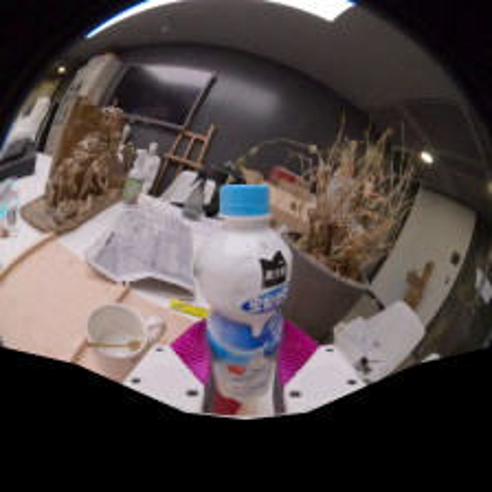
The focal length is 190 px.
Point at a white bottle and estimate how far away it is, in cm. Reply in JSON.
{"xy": [244, 297], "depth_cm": 8.6}
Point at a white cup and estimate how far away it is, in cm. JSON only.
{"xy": [117, 332], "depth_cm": 21.9}
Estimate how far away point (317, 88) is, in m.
1.776
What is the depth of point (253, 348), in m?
0.101
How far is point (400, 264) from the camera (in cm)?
284.6
